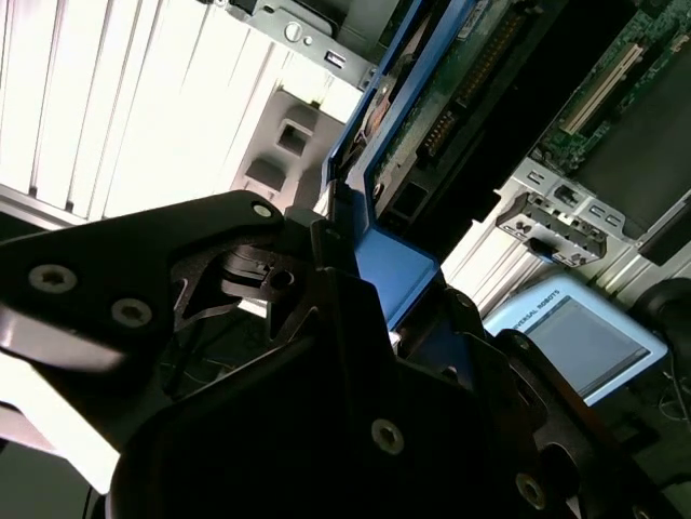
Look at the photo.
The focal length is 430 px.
the spot at (628,156) distance to camera: 0.375 meters.
the spot at (297,89) distance to camera: 0.415 meters.
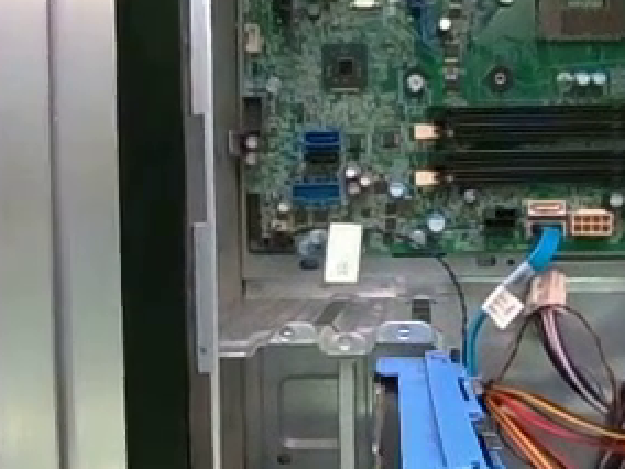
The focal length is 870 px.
the spot at (295,42) distance to camera: 0.403 meters.
the spot at (7,181) distance to camera: 0.446 meters.
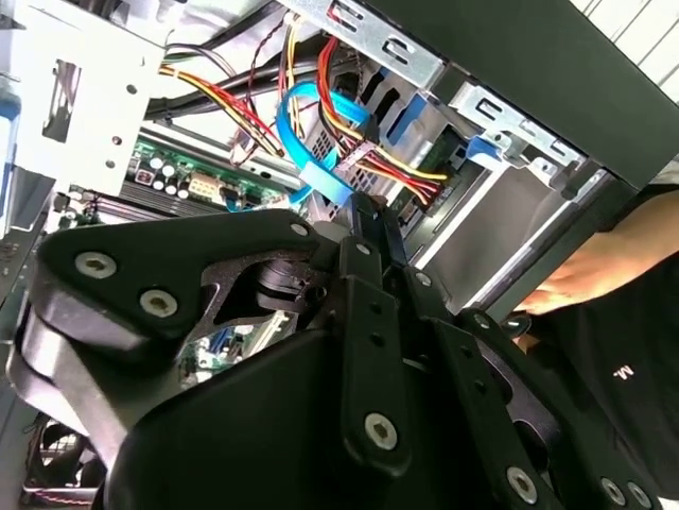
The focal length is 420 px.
the spot at (320,230) distance to camera: 0.129 meters.
the spot at (400,219) distance to camera: 0.216 meters.
